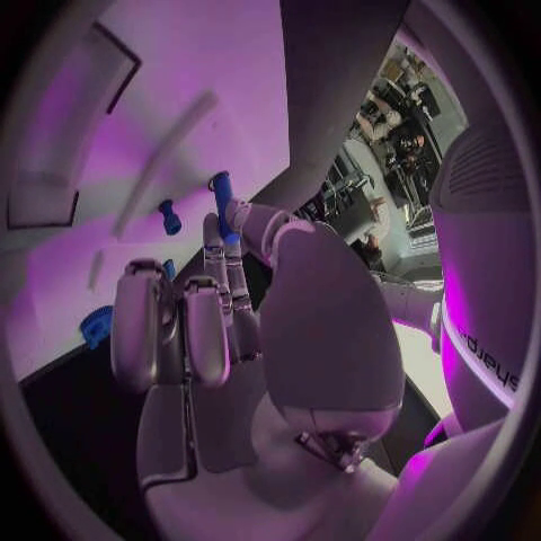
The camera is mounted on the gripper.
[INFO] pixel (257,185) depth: 20 cm
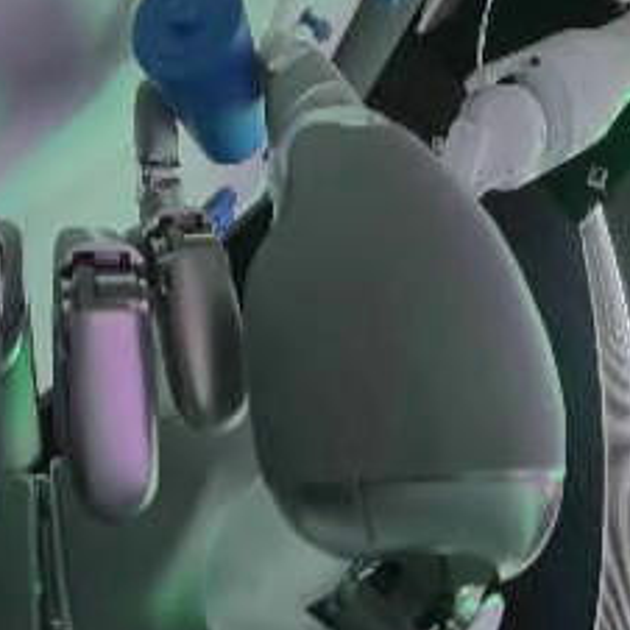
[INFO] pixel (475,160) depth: 33 cm
